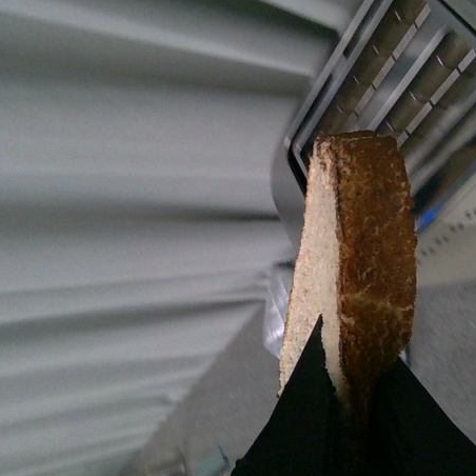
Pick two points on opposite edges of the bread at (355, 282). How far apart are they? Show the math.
Actual span ≈ 5.1 cm
Edges: (338, 397), (377, 136)
Apparent span = √((377 − 338)² + (397 − 136)²) = 264 px
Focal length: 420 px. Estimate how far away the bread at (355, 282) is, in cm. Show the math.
Distance from the camera = focal length × actual span ÷ apparent span = 420 × 5.1 ÷ 264 = 8.1 cm
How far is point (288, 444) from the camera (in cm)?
6.1
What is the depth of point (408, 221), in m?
0.079
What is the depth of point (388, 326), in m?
0.074
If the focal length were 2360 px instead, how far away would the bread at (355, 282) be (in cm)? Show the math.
Distance from the camera = focal length × actual span ÷ apparent span = 2360 × 5.1 ÷ 264 = 45.6 cm
